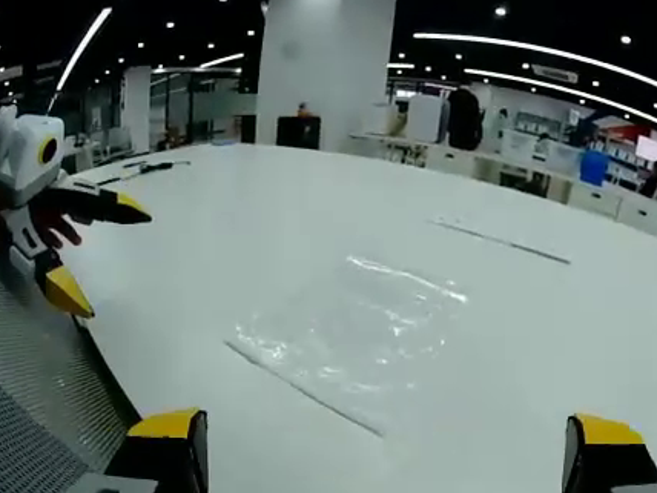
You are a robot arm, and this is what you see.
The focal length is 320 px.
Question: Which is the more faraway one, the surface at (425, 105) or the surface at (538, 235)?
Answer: The surface at (425, 105)

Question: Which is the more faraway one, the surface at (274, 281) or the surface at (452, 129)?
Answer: The surface at (452, 129)

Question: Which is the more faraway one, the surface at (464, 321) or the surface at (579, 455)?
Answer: The surface at (464, 321)

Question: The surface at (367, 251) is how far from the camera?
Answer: Roughly 0.490 m

